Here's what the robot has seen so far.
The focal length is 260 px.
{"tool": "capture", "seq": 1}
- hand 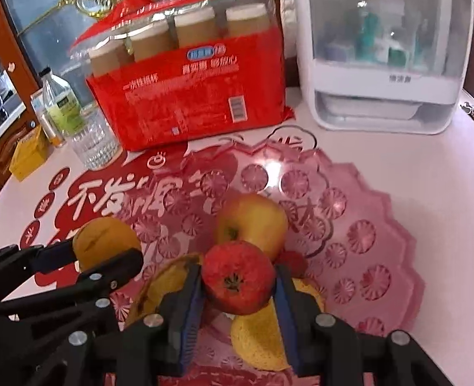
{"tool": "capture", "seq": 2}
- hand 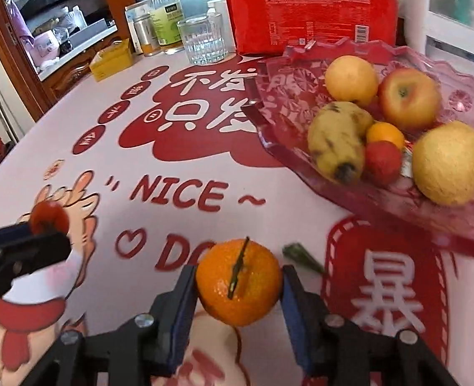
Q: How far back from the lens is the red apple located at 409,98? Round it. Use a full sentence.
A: Relative to the camera, the red apple located at 409,98 sits at a depth of 18 centimetres.
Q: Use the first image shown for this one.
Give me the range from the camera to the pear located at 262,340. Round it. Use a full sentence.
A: Looking through the camera, the pear located at 262,340 is about 14 centimetres away.
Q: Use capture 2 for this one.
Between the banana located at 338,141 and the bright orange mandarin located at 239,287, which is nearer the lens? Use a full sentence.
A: Of the bright orange mandarin located at 239,287 and the banana located at 338,141, the lower depth value goes to the bright orange mandarin.
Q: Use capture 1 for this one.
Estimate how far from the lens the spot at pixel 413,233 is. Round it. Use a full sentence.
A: Looking through the camera, the spot at pixel 413,233 is about 23 centimetres away.
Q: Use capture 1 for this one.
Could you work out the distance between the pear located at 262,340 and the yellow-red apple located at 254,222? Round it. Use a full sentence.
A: The vector from the pear located at 262,340 to the yellow-red apple located at 254,222 has a length of 9 centimetres.
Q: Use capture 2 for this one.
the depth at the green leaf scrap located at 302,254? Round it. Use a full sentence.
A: The green leaf scrap located at 302,254 lies at roughly 16 centimetres from the camera.
